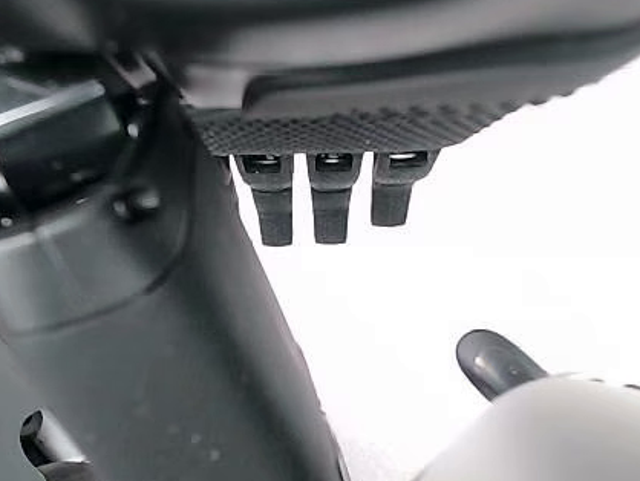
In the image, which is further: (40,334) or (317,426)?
(317,426)

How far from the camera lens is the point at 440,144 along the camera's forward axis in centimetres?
10.0

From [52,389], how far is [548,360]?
0.551m

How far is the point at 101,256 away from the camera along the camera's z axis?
0.056m

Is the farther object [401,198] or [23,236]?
[401,198]

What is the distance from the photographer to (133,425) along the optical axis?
62 millimetres

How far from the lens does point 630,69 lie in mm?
536

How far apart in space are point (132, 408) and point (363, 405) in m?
0.539

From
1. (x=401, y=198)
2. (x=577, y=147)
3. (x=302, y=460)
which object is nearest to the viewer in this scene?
(x=302, y=460)

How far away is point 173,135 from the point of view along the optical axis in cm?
6.1

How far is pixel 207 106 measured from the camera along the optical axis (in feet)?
0.231

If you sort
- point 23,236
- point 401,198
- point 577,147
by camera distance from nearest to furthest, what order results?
1. point 23,236
2. point 401,198
3. point 577,147

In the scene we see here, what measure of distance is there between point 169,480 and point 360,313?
20.66 inches

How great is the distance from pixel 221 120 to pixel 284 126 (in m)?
0.019

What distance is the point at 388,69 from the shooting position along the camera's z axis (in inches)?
2.69

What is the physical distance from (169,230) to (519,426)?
4.34 inches

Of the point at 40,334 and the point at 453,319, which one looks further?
the point at 453,319

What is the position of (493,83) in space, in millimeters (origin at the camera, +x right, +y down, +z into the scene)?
(25, -23, 74)

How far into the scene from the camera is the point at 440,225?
57.4 centimetres

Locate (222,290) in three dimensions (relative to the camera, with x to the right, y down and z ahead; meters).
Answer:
(-0.015, 0.007, 0.067)

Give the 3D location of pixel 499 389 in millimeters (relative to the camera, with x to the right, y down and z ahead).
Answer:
(198, 167, 520)

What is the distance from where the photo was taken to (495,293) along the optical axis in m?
0.544

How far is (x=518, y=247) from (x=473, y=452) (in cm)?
46.5
